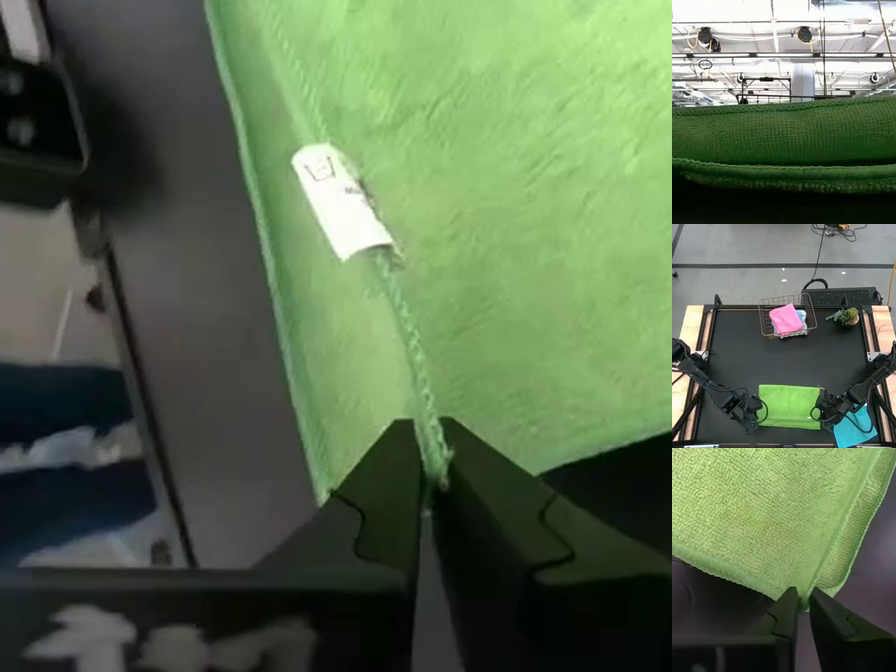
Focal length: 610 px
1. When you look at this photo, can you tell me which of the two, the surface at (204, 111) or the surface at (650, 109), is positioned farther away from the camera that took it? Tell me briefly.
The surface at (204, 111) is more distant.
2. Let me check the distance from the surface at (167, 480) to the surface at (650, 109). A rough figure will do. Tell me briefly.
Straight line: 18 cm.
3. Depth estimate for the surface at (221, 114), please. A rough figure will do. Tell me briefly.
Looks like 19 cm.
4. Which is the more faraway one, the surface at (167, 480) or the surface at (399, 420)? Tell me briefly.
That's the surface at (167, 480).
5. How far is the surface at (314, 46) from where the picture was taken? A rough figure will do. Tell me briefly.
Its depth is about 17 cm.
